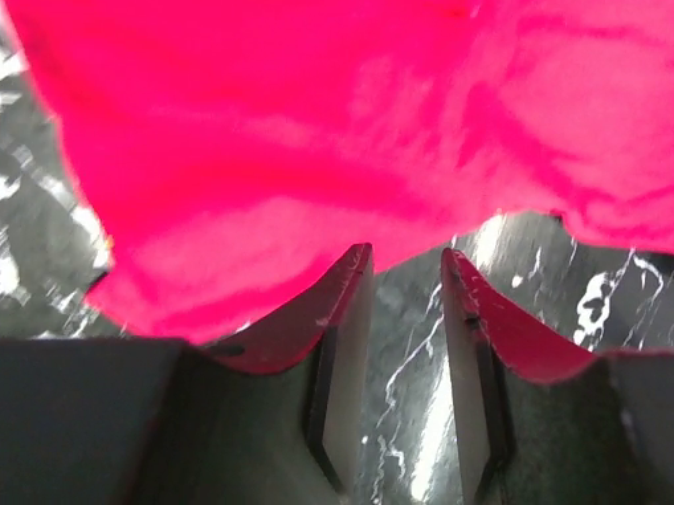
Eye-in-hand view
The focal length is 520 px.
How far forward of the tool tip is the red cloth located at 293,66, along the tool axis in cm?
approx. 8.8 centimetres
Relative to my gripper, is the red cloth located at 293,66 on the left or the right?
left
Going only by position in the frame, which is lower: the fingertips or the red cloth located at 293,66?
the fingertips
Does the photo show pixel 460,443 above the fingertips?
no
